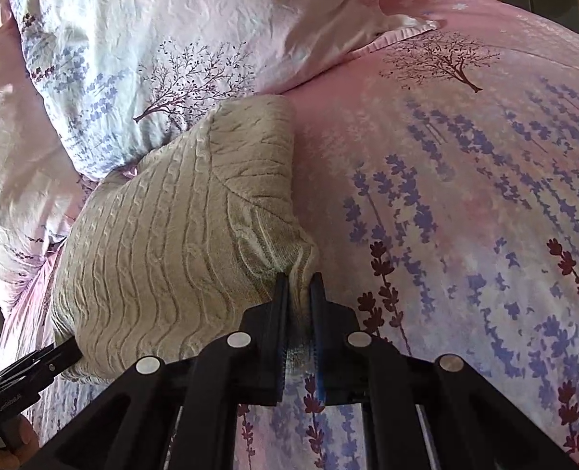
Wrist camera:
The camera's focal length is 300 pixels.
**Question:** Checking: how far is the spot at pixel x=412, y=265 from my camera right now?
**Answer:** 126 mm

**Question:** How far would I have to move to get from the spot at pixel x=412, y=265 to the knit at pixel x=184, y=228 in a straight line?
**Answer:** 112 mm

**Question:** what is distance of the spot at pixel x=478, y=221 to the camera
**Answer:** 118 mm

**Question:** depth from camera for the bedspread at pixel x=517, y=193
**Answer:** 113 mm

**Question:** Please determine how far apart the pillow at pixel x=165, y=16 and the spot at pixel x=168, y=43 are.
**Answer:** 27 mm

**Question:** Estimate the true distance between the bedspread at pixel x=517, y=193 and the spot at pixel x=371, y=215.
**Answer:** 79 mm

